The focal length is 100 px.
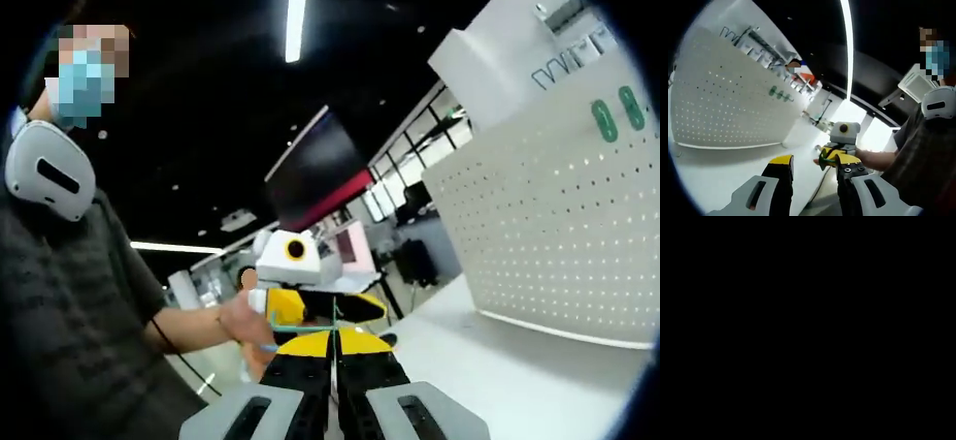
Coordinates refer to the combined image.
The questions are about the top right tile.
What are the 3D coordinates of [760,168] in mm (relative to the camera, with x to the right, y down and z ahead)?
(-233, 254, 315)

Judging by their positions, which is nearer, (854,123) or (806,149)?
(854,123)

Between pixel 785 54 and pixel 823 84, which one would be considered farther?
pixel 823 84

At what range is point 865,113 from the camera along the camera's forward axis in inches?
202.12

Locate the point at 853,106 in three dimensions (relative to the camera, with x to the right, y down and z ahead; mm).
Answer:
(2417, -247, 5450)

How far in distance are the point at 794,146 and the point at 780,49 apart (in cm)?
306.0

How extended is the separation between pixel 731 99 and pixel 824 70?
391.2cm

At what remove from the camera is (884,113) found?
13.028 feet

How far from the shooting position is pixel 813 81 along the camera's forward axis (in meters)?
4.894

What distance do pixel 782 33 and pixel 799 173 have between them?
3.392 meters

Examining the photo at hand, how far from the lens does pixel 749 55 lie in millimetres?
1458

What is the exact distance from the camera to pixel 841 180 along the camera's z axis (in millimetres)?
63

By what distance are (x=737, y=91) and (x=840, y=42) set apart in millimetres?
2521

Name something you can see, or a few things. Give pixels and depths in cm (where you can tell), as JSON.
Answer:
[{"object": "white pegboard mounting plate", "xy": [722, 103]}, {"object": "thin green hook", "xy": [823, 158], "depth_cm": 12.4}, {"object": "white table", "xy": [708, 179]}]

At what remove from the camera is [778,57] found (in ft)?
7.903

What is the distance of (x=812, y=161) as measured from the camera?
65.4cm

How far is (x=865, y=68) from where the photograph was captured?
2.470 metres

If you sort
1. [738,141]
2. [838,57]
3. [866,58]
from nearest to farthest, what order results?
[738,141], [866,58], [838,57]
